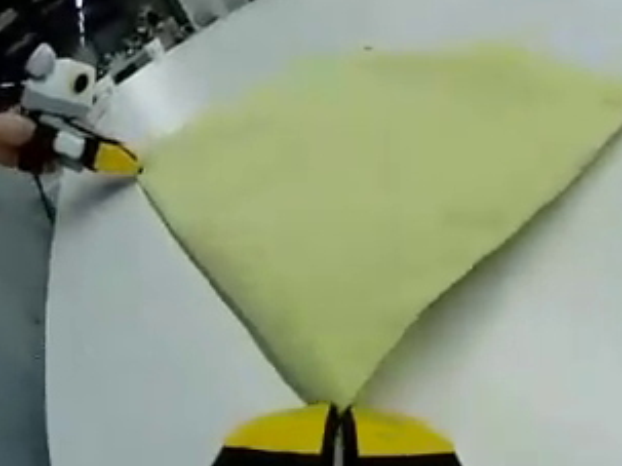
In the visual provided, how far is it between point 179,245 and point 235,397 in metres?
0.132

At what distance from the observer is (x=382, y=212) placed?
6.92 inches

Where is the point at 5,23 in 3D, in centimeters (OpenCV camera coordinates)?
(-427.3, -276.9, 434.6)

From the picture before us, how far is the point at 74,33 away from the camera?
4812 millimetres

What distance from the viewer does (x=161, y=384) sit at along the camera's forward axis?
16.6 centimetres

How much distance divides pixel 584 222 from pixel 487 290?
44 mm

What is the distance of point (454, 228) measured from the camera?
0.150 metres

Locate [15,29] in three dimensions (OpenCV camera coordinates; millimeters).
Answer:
(-4127, -2691, 4456)

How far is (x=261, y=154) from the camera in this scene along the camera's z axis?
0.287 metres

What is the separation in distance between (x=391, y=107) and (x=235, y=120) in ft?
0.583

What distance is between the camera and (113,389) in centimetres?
17.7

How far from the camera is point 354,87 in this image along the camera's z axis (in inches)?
11.89

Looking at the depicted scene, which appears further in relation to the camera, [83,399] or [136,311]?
[136,311]

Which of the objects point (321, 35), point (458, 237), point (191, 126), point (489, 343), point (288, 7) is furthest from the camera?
point (288, 7)

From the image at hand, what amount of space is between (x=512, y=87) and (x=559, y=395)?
0.534 ft

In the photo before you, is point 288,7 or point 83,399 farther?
point 288,7

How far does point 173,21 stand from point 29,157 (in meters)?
5.688

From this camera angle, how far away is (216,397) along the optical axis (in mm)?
148

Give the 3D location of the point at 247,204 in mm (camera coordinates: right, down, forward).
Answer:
(-36, -16, 244)

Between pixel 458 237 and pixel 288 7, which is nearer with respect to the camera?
pixel 458 237

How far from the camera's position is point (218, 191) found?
0.911 feet

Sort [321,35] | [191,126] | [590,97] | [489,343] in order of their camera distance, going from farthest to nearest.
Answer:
[321,35]
[191,126]
[590,97]
[489,343]

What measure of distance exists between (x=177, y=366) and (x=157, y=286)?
72 millimetres
